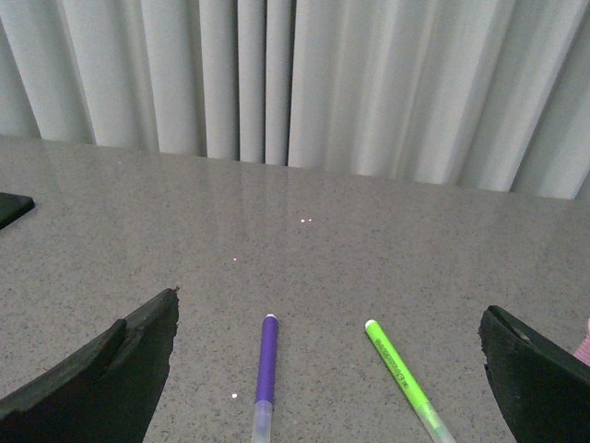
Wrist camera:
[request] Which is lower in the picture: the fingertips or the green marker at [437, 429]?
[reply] the green marker at [437, 429]
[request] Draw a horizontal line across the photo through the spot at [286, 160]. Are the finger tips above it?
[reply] no
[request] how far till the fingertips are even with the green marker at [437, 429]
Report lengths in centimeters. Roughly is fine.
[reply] 10
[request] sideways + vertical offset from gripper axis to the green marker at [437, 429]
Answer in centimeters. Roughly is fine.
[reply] right 11 / down 22
